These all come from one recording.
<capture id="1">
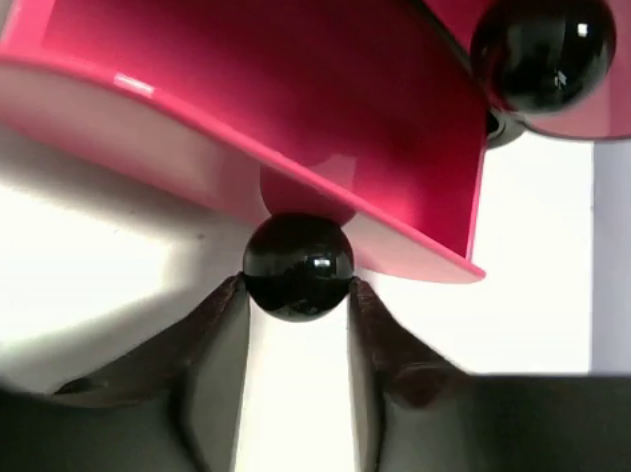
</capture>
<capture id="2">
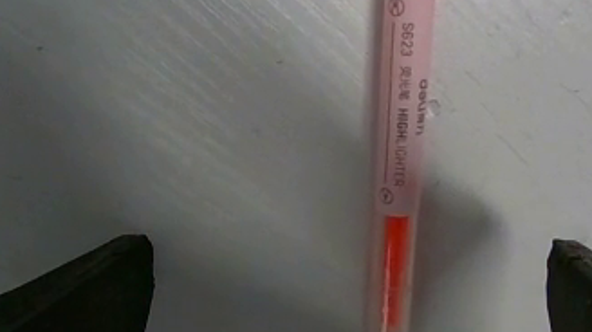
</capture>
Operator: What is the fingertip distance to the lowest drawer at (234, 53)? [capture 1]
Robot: 7.0 cm
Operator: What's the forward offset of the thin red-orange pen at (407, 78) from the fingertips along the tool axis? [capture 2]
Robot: 2.4 cm
